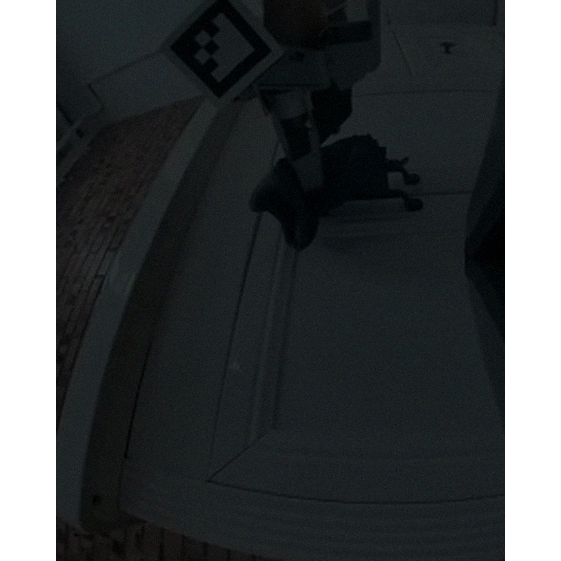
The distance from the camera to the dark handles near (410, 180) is 10.8 in.
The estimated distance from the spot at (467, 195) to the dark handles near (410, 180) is 2.5 in.
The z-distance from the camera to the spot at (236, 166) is 14.8 in.
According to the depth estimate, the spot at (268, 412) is 8.6 in from the camera.
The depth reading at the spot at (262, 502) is 7.2 in.
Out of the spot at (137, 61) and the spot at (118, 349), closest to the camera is the spot at (118, 349).
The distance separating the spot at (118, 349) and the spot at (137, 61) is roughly 75.2 in.
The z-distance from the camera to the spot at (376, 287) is 9.5 in.
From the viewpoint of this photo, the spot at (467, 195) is 9.9 in away.
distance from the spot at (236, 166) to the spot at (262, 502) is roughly 14.5 in
